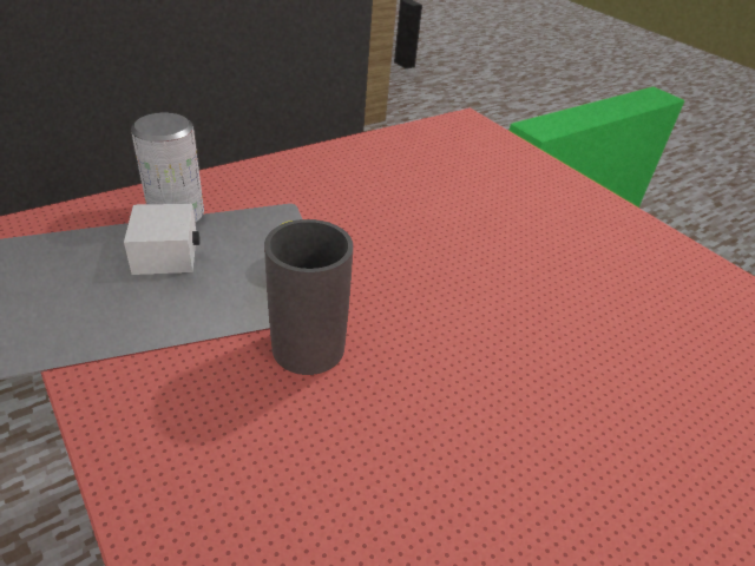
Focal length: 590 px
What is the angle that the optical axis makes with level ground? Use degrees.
Around 40°.
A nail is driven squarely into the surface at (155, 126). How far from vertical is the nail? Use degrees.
Around 0°.
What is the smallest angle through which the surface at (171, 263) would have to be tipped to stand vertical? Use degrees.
Around 0°.
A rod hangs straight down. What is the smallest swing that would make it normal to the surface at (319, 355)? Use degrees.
Around 88°.
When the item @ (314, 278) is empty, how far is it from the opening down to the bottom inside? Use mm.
Around 124 mm.
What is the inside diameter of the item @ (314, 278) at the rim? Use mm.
Around 66 mm.
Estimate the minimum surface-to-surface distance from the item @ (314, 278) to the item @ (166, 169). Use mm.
Around 209 mm.
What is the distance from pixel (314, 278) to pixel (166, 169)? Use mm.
Around 286 mm.
